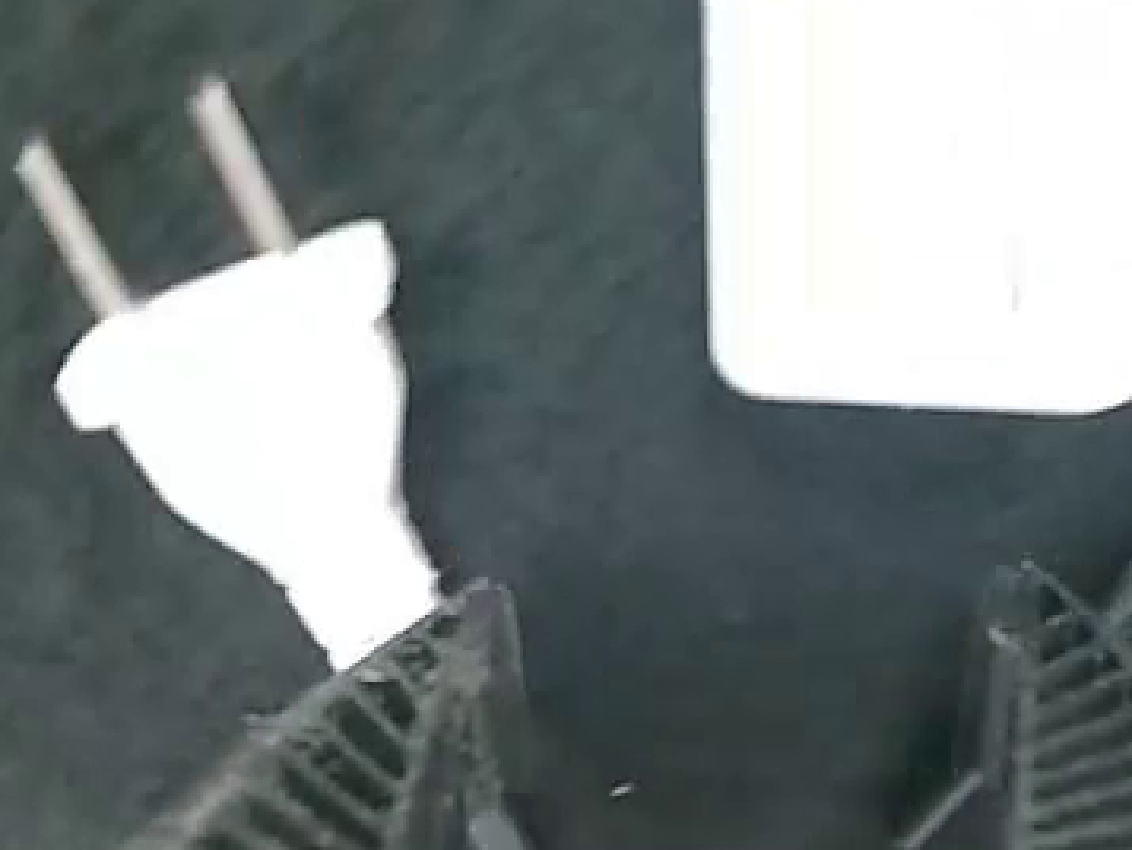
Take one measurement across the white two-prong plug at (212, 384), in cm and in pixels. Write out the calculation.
True size ≈ 2.6 cm
Endpoints: (65, 410), (396, 353)
Size in the image = √((396 − 65)² + (410 − 353)²) = 336 px
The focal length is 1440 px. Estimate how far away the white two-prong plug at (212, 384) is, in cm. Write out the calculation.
Distance from the camera = focal length × true size / size in the image = 1440 × 2.6 / 336 = 11.1 cm
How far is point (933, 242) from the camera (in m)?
0.098
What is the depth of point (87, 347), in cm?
11.4
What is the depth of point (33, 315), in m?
0.113
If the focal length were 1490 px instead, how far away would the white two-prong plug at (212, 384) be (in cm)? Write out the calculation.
Distance from the camera = focal length × true size / size in the image = 1490 × 2.6 / 336 = 11.5 cm
